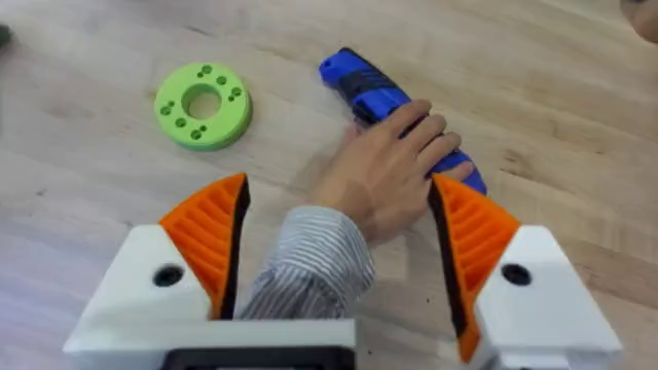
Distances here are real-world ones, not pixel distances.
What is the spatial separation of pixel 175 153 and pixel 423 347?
1.144ft

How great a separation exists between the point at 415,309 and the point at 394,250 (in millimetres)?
76

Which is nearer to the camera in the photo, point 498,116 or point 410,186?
point 410,186

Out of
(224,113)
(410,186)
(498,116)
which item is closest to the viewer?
(410,186)

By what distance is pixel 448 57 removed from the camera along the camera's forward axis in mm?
381

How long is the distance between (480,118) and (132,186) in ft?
1.21

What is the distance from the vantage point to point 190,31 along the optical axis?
36.5 centimetres

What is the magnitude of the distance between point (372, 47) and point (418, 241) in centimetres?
21.0

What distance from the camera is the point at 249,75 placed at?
0.38 m

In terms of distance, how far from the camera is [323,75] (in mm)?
365

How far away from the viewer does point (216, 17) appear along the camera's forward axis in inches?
14.35

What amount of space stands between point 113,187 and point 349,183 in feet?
0.85

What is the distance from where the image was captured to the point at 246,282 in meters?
0.41

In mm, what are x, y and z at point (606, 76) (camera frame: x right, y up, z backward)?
(284, 108, -391)

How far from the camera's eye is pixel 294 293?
0.21m

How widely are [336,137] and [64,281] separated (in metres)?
0.33

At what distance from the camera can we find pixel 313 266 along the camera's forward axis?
0.711 feet

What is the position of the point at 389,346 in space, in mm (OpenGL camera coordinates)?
(64, -193, -432)

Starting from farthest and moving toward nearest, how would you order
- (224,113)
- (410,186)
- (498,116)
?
(498,116) → (224,113) → (410,186)

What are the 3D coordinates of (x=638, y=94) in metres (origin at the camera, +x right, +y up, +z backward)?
(0.321, 0.090, -0.395)

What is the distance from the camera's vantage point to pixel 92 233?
39.2cm

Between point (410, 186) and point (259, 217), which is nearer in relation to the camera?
point (410, 186)

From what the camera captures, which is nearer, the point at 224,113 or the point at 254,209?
the point at 224,113
